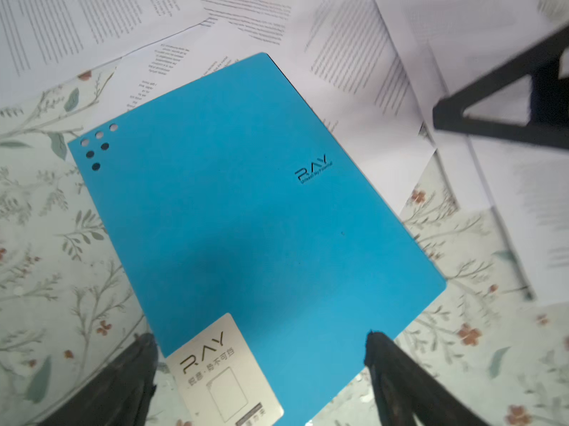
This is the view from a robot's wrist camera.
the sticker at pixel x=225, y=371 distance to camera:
7.4 inches
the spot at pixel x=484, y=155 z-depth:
10.8 inches
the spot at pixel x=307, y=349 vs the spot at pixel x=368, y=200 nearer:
the spot at pixel x=307, y=349
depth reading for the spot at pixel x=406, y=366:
3.0 inches
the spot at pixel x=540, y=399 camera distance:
8.5 inches
